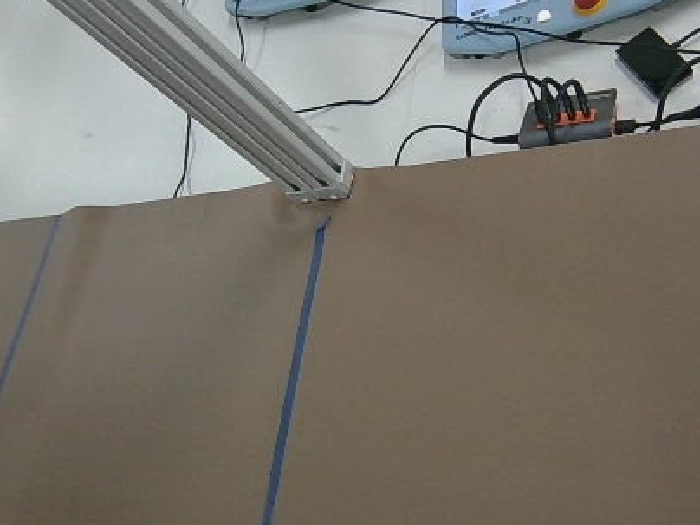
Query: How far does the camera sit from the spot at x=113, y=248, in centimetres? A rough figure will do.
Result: Around 92 centimetres
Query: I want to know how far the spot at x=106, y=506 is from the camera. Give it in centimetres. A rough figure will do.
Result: Around 77 centimetres
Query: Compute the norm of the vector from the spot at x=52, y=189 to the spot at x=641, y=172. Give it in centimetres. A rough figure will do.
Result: Around 90 centimetres
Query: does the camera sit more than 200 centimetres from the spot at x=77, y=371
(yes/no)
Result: No
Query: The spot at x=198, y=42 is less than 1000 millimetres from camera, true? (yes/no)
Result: Yes
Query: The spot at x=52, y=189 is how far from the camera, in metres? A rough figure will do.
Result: Around 1.22 metres
